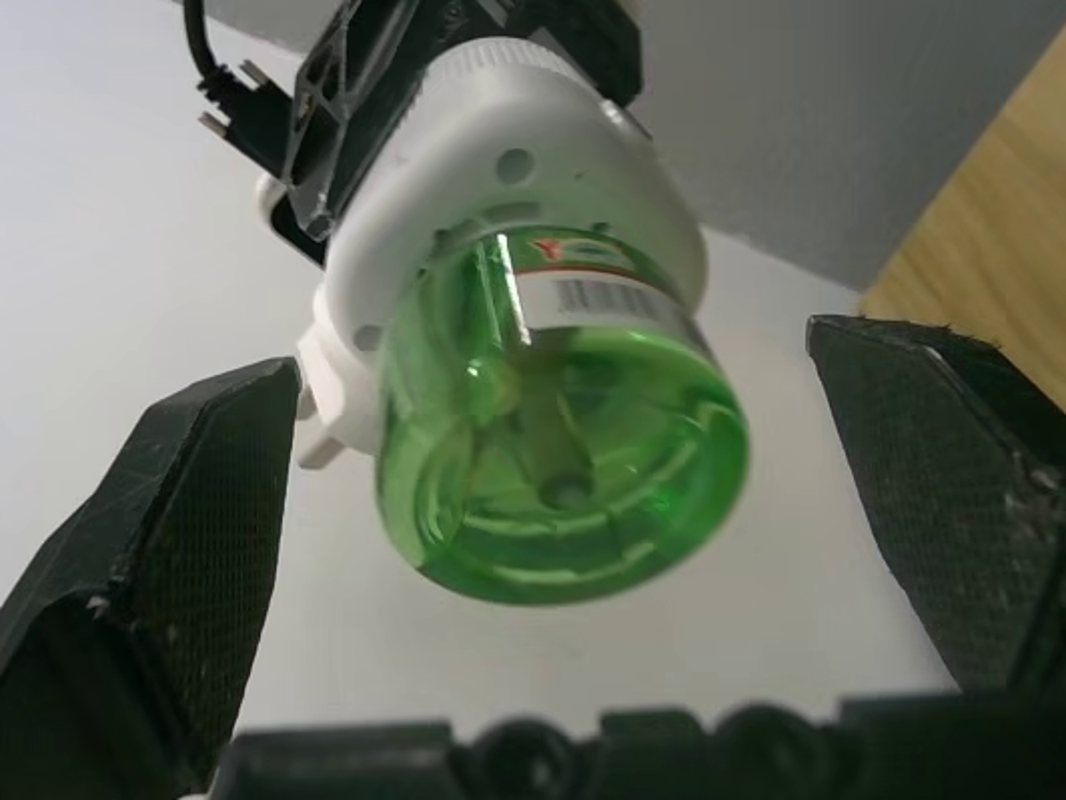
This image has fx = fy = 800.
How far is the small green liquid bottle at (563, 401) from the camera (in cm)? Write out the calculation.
True size: about 5.0 cm
Opposite edges: (557, 601), (570, 230)
Size in the image = sqrt((570 - 557)^2 + (601 - 230)^2) = 371 px
Distance = focal length * true size / size in the image = 800 * 5.0 / 371 = 10.8 cm
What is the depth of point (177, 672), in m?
0.067
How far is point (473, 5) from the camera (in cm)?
15.4
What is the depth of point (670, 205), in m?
0.125
